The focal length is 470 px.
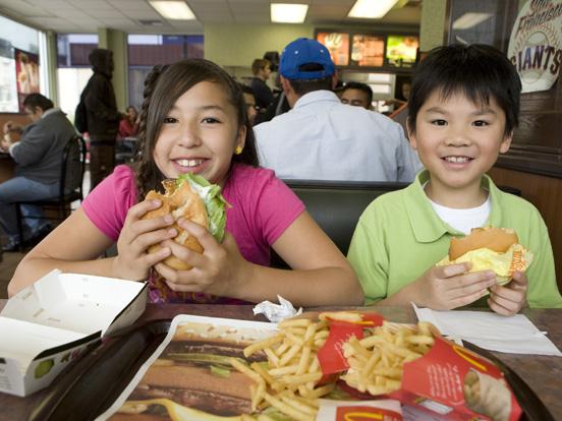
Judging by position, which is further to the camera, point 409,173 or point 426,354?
point 409,173

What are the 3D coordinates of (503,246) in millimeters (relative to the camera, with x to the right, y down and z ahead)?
(433, 70, 915)

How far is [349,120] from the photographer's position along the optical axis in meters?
2.23

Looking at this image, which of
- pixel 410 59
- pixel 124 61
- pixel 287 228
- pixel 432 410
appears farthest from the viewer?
pixel 124 61

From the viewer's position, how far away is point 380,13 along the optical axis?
336 inches

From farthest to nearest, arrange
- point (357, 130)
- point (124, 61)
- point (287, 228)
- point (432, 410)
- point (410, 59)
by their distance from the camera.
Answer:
point (124, 61)
point (410, 59)
point (357, 130)
point (287, 228)
point (432, 410)

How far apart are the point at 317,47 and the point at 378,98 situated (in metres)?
7.06

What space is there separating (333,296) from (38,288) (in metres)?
0.57

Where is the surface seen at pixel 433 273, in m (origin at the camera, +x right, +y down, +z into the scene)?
(0.32, 0.13, 0.98)

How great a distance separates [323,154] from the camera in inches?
87.6

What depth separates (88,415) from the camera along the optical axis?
1.77 ft

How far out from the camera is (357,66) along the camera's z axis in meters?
9.22

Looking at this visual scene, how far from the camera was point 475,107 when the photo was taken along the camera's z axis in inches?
50.1

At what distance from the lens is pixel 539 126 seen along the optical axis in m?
2.11

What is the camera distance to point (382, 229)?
4.39 feet

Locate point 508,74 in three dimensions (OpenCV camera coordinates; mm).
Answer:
(629, -376, 1301)

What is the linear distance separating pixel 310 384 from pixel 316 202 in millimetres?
1041

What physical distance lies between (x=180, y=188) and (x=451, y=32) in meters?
3.12

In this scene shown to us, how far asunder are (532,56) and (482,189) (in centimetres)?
126

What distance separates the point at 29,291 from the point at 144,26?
11.5 m

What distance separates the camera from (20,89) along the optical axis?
431 inches

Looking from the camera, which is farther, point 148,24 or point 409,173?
point 148,24

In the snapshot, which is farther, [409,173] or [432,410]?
[409,173]
